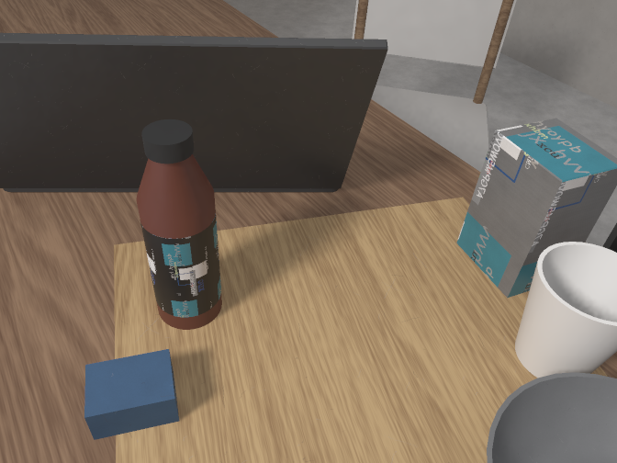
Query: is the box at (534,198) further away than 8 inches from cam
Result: Yep
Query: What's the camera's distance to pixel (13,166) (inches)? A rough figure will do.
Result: 18
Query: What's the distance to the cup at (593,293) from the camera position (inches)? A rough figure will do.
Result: 15
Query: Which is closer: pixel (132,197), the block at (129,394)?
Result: block at (129,394)
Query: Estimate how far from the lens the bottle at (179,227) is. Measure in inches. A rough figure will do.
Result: 13
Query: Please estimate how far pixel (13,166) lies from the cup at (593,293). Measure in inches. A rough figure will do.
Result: 19
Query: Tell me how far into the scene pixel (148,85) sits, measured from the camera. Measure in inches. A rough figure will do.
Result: 14
